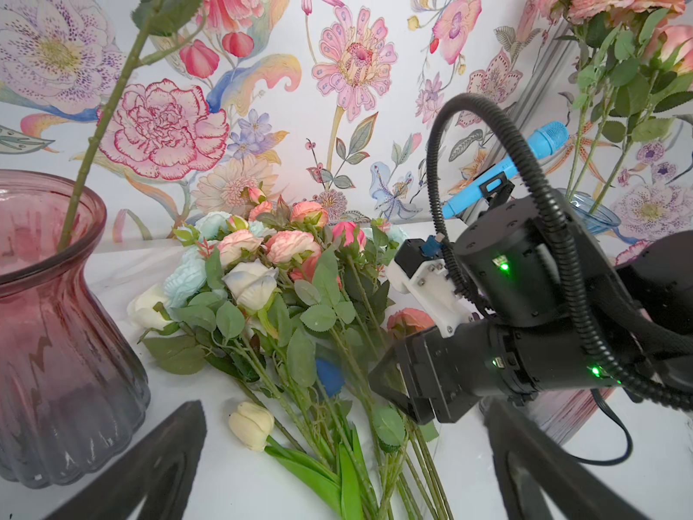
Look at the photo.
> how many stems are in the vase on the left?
just one
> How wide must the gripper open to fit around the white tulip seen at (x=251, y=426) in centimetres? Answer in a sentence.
The real-world width of the white tulip seen at (x=251, y=426) is close to 4.3 centimetres.
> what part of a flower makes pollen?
the anther, on the stamen
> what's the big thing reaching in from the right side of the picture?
a black robot arm
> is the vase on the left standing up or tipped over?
it's standing upright.
